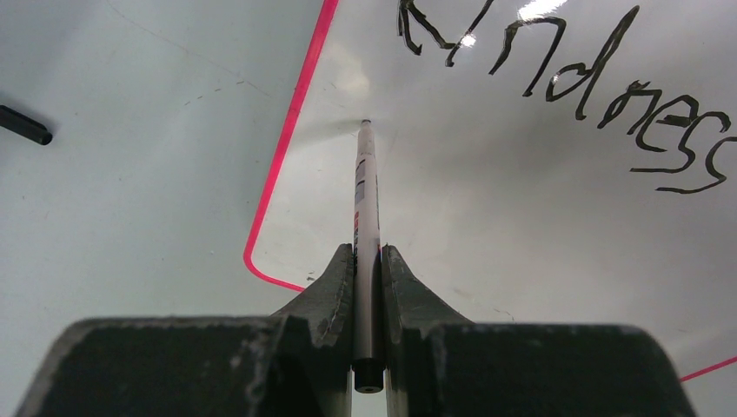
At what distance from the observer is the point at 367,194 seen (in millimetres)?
155

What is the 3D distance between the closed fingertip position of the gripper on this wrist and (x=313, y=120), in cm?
8.4

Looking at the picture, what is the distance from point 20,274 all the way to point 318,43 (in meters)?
0.28

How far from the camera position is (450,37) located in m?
0.16

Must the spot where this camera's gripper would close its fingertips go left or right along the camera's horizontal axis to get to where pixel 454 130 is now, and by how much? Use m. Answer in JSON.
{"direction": "right", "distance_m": 0.043}

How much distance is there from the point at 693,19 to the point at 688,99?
0.04m

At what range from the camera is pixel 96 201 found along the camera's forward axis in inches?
11.27

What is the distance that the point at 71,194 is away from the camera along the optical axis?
0.28 meters

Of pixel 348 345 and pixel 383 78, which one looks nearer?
pixel 348 345

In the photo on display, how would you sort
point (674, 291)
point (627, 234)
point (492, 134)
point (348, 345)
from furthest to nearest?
point (674, 291) > point (627, 234) > point (492, 134) > point (348, 345)

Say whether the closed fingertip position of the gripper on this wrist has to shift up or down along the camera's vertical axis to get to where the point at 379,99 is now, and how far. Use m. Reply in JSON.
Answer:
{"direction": "up", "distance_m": 0.072}

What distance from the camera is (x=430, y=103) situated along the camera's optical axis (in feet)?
0.60

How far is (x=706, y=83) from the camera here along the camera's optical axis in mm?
169

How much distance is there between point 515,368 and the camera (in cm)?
3.2

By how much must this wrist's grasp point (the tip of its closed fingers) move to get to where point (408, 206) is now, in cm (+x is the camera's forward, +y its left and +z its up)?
(8.1, -2.3, 1.9)

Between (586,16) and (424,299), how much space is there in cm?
14.2

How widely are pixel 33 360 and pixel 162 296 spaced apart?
3.73 inches

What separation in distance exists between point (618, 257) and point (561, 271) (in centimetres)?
3.6

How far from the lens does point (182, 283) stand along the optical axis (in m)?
0.30

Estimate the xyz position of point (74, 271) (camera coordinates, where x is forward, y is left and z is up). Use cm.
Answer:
(28.1, 22.6, -4.7)

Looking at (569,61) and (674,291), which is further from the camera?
(674,291)

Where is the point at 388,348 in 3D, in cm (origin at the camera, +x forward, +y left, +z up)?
(9.5, -0.4, -3.5)

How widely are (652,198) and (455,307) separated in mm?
152

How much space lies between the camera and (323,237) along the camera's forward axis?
25.5 centimetres

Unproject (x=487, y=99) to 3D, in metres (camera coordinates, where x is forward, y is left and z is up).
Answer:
(0.180, -0.056, 0.054)

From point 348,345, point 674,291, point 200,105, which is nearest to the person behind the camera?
point 348,345

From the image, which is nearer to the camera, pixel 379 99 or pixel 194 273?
pixel 379 99
